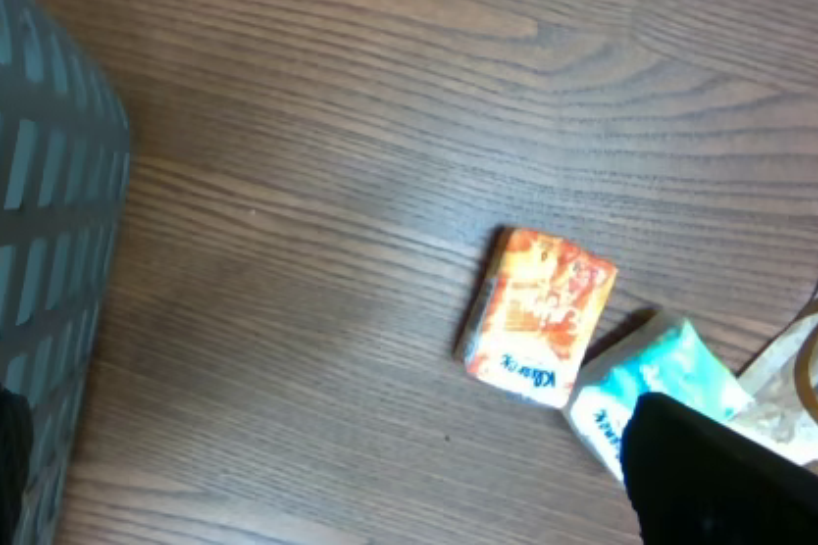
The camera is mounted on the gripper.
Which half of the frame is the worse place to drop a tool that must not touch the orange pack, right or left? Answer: right
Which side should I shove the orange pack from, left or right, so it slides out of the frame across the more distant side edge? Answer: right
